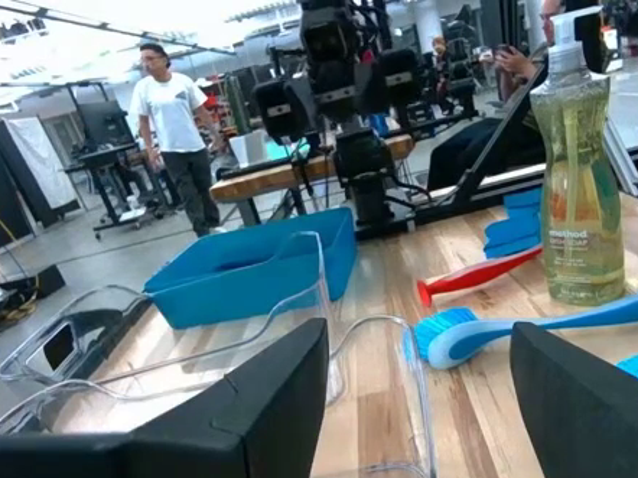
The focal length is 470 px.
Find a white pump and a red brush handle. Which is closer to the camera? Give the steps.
White pump: at (566, 55), depth ≈ 36.7 cm
Red brush handle: at (466, 279), depth ≈ 52.3 cm
Comparison: 36.7 < 52.3
Closer: white pump
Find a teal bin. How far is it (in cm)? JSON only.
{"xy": [261, 272], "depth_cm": 57.9}
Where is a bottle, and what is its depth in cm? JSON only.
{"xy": [582, 233], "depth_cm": 41.2}
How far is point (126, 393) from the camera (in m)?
0.502
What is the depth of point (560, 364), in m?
0.083
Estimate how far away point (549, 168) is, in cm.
41.3
